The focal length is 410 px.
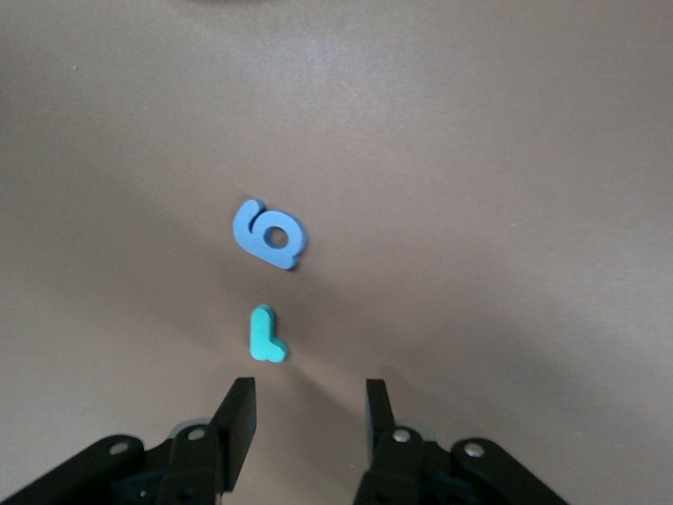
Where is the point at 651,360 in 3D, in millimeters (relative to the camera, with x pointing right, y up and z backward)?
(139, -47, -179)

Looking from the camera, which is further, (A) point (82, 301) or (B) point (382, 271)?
(A) point (82, 301)

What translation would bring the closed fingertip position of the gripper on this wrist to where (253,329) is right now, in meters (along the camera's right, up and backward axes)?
(-0.029, 0.024, -0.027)

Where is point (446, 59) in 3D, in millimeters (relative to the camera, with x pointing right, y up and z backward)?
(45, 82, -170)

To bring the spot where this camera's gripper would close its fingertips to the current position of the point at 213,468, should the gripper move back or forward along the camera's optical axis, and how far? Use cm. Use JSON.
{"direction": "back", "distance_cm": 6.5}

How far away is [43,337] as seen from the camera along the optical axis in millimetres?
214

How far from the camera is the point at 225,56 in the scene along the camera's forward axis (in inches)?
7.08

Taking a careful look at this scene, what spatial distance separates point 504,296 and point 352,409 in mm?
91

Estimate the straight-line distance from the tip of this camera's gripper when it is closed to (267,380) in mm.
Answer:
46

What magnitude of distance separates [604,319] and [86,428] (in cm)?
26.7

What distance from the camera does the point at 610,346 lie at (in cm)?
18.0

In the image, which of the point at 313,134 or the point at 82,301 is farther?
the point at 82,301

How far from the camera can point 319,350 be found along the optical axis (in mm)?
197

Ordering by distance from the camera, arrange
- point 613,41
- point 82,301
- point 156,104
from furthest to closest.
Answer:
point 82,301
point 156,104
point 613,41

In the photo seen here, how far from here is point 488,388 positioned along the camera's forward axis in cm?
19.0

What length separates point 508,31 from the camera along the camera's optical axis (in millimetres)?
166

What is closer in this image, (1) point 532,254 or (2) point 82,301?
(1) point 532,254

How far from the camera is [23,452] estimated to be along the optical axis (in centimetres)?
22.8

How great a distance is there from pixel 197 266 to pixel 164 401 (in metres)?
0.076

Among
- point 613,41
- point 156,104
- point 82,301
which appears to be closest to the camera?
point 613,41

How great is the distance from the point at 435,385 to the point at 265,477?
0.102 meters

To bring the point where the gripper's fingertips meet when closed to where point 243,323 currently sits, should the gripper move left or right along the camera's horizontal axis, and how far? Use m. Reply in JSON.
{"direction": "left", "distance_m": 0.036}

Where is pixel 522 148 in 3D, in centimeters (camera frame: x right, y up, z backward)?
(7.8, 4.5, -17.2)

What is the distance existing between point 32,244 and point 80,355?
0.062 m

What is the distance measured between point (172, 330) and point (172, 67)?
0.125 metres

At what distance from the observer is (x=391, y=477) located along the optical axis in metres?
0.093

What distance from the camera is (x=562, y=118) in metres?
0.168
